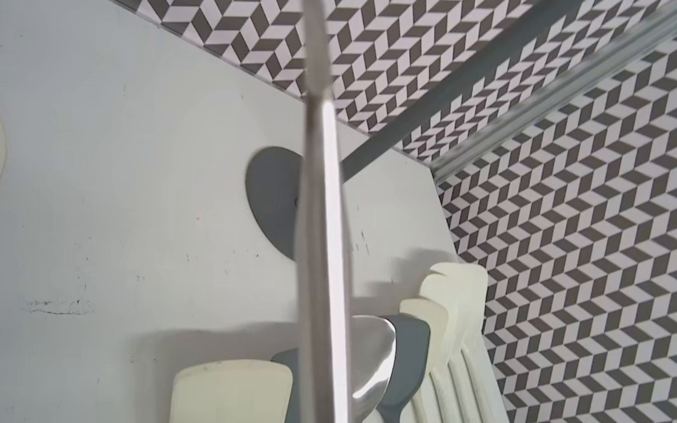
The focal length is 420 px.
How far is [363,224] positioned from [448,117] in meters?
0.275

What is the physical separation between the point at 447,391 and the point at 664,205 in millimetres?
399

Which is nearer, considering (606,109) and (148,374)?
(148,374)

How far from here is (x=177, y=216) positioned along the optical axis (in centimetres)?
36.6

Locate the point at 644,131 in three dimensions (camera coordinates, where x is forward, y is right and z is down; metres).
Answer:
(0.662, 0.445, -0.107)

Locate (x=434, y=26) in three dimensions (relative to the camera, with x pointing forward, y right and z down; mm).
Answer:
(561, 120, -217)

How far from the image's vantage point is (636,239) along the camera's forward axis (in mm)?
638

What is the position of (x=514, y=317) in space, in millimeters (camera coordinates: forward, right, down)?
(726, 296, 172)

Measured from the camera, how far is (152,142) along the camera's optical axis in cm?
38.2

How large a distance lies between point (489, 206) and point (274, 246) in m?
0.496

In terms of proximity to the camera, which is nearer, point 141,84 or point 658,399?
point 141,84

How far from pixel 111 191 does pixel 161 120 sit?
102 millimetres

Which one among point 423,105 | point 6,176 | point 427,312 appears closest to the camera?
point 6,176

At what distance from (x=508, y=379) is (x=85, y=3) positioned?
763 mm

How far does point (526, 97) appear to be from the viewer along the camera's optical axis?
75.0 cm

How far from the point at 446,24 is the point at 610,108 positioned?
1.062 ft

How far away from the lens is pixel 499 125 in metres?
0.773

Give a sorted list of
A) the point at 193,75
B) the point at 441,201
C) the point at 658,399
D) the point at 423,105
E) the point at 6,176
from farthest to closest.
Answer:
the point at 441,201 > the point at 658,399 > the point at 193,75 > the point at 423,105 > the point at 6,176

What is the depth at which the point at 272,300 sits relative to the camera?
0.406 m

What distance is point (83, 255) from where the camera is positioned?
0.288 metres

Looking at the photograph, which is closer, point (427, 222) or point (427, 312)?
point (427, 312)

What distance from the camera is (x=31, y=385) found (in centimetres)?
23.0

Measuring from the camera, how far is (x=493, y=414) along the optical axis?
0.570 meters
